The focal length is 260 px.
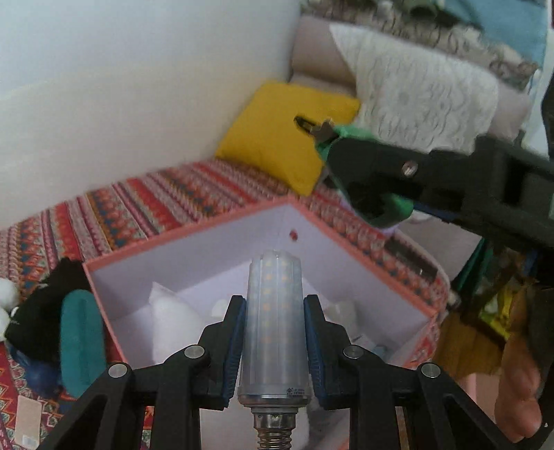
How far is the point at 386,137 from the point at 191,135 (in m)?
0.576

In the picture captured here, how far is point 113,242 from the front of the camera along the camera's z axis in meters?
0.426

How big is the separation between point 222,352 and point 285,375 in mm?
22

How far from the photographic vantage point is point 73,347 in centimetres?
22.2

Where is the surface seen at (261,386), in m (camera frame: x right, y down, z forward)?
(-0.003, 0.047, 0.072)

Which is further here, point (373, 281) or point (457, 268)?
point (457, 268)

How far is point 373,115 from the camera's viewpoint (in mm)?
634

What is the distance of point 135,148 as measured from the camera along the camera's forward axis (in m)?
0.620

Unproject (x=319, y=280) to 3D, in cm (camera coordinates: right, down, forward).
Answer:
(7.8, 7.3, 42.6)

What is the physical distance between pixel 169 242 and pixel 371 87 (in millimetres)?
663

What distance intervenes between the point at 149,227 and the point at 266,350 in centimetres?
47.0

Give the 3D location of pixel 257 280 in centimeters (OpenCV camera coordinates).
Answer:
(-0.6, 1.8, 10.6)

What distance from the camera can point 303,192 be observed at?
695mm

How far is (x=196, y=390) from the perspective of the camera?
5.9cm

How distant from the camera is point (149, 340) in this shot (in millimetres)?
300

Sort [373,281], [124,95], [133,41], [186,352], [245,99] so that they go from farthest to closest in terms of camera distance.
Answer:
1. [245,99]
2. [124,95]
3. [133,41]
4. [373,281]
5. [186,352]

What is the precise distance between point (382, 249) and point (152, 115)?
0.688 m

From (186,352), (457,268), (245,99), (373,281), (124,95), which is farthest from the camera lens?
(245,99)

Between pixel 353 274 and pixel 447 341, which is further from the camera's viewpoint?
pixel 447 341

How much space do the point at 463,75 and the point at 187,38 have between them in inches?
28.66

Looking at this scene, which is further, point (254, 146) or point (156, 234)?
point (254, 146)

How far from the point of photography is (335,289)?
0.407 m

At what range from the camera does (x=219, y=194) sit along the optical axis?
0.617 meters
